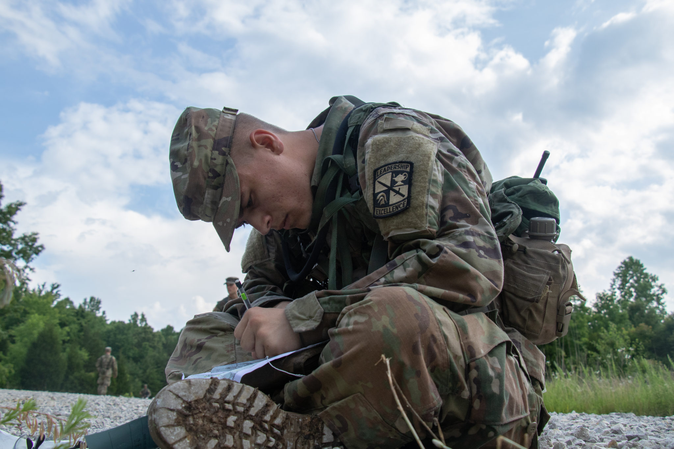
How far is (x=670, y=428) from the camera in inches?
140

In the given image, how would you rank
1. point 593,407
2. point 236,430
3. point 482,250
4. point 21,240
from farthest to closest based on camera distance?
point 21,240 → point 593,407 → point 482,250 → point 236,430

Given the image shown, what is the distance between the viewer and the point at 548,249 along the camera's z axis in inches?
91.2

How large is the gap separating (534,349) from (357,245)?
102 centimetres

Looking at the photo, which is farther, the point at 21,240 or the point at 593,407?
the point at 21,240

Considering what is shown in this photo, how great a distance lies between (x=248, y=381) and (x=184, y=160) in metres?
1.33

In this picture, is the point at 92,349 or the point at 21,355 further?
the point at 92,349

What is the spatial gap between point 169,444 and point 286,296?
1478 mm

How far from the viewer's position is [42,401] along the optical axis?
826 cm

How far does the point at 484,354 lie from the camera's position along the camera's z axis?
5.59ft

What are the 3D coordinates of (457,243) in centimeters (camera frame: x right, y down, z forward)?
(46, 7, 181)

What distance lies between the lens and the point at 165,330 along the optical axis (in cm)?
7619

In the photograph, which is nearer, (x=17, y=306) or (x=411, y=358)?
(x=411, y=358)

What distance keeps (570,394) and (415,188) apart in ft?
19.4

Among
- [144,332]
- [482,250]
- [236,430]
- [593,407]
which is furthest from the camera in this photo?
[144,332]

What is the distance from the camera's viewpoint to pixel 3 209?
94.6 feet

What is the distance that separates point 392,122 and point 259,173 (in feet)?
2.62

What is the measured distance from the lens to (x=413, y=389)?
1539 millimetres

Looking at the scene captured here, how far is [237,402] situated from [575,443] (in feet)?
7.00

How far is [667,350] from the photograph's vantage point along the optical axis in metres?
32.8

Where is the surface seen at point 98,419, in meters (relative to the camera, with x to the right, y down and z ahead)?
(-2.68, 2.18, 5.30)

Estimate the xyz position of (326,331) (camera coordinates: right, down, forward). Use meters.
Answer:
(-0.04, 0.42, 1.85)

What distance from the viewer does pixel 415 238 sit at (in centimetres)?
190
